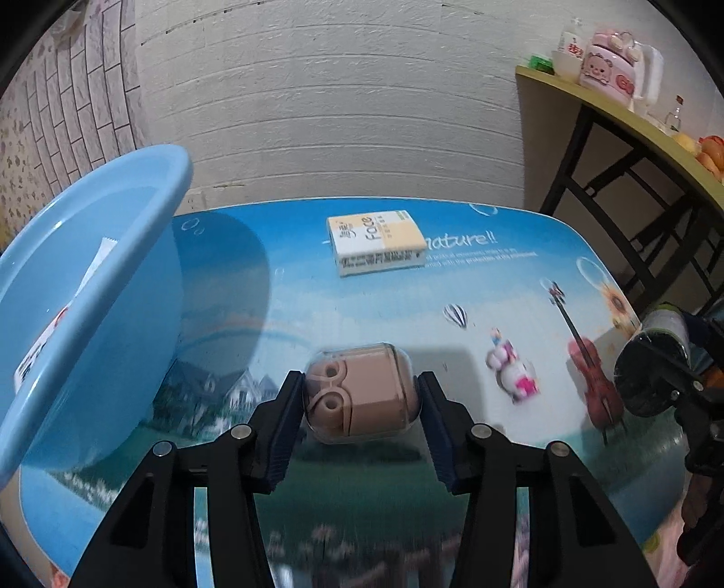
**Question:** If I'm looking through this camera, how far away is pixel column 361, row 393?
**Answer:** ~3.9 inches

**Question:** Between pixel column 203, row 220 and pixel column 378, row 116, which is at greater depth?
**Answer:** pixel column 378, row 116

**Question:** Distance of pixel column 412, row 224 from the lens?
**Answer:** ~7.7 inches

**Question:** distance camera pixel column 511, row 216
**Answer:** ~10.4 inches

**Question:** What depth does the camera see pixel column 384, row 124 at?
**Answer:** ~21.4 inches

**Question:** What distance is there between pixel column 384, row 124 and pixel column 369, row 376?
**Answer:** ~24.9 inches

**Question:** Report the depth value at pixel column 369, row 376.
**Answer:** ~4.1 inches

